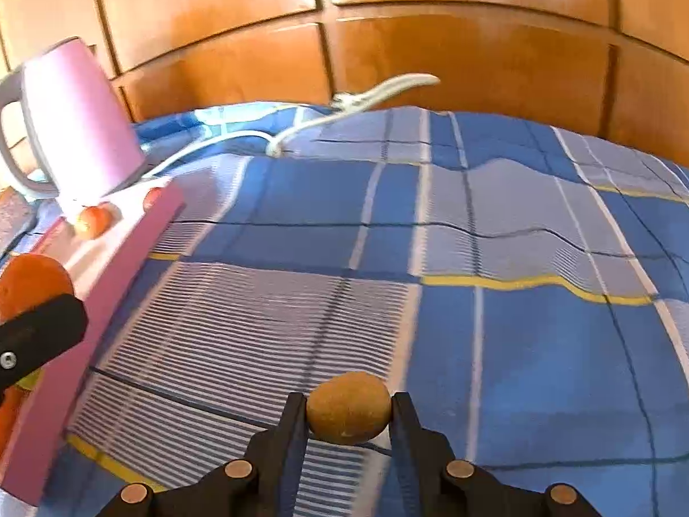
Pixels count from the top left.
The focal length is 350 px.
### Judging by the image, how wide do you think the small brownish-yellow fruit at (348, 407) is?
28 millimeters.

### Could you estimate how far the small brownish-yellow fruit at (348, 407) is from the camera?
108 millimeters.

